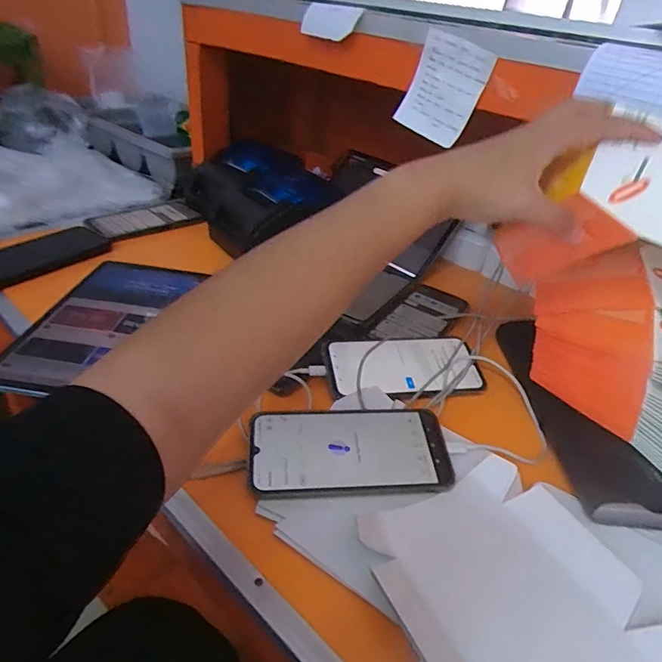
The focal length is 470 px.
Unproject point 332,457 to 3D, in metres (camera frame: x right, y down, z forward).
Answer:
(0.002, 0.105, 0.386)

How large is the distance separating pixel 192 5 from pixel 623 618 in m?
0.86

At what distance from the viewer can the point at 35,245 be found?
1.907 feet

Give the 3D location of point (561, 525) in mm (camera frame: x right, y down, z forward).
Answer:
(180, 152, 365)

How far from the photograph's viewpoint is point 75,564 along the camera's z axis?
346mm

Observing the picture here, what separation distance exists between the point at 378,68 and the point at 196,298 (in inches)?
17.14

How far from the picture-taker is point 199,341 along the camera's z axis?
0.816 feet

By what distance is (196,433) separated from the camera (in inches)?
10.05

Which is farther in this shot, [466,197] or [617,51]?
[617,51]

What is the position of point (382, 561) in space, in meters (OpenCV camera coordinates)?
(0.036, 0.159, 0.323)

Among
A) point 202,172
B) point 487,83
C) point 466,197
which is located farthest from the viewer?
point 202,172

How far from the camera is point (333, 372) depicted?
1.575 ft

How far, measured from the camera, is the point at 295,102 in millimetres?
894

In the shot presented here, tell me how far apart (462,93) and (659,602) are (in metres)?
0.46

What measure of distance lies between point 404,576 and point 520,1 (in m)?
1.77

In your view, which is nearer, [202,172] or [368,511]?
[368,511]

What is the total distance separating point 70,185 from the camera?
0.76 m

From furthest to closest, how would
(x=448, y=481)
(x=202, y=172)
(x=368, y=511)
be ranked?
(x=202, y=172) > (x=448, y=481) > (x=368, y=511)

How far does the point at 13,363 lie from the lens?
430 mm

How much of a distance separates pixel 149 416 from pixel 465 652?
0.24 meters

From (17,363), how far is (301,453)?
28.0cm

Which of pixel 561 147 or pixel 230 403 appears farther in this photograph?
pixel 561 147

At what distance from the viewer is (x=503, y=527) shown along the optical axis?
14.23 inches
